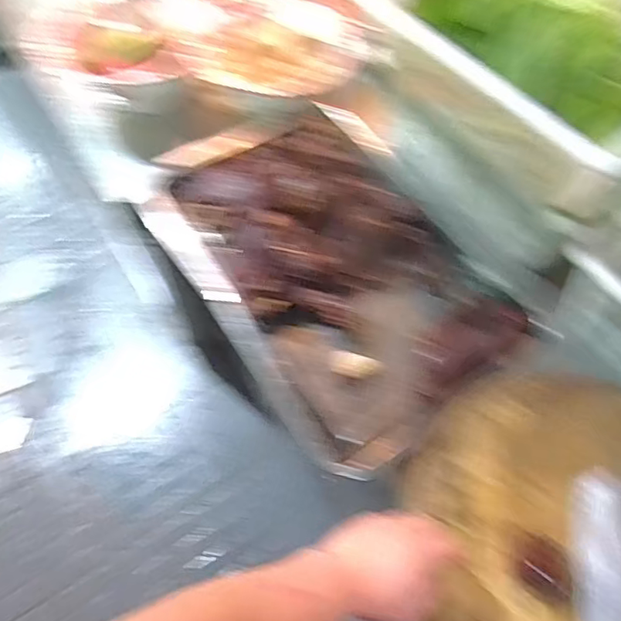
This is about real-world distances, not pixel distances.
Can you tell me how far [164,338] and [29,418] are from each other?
0.45m

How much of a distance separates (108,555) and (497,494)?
1.23 meters

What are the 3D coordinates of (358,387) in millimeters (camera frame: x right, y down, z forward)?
(69, 109, 768)

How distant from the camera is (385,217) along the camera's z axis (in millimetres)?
876

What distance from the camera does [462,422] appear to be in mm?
673

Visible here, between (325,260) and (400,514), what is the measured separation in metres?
0.41

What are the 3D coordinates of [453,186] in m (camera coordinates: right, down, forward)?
(0.248, -0.214, 0.932)

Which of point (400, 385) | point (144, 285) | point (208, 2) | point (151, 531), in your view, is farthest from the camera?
point (144, 285)

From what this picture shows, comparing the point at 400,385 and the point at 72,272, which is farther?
the point at 72,272

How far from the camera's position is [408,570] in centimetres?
49.0

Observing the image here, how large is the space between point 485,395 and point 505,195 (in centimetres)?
33.9

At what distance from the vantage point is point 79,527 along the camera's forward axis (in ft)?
4.92

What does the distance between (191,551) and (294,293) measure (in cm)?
100.3

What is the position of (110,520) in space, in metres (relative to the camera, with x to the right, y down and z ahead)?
(-0.562, 0.588, 1.511)

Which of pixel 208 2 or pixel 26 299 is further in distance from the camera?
pixel 26 299

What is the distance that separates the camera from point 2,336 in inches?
69.94

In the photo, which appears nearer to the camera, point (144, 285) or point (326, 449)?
point (326, 449)

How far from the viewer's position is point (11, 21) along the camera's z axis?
4.997 feet

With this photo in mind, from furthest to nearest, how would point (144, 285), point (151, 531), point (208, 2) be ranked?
point (144, 285), point (151, 531), point (208, 2)

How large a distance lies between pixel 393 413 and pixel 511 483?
17.1 centimetres

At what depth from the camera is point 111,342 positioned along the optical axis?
1.74 m

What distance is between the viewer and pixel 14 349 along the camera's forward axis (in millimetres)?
1737

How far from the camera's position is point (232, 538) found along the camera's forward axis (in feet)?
4.88
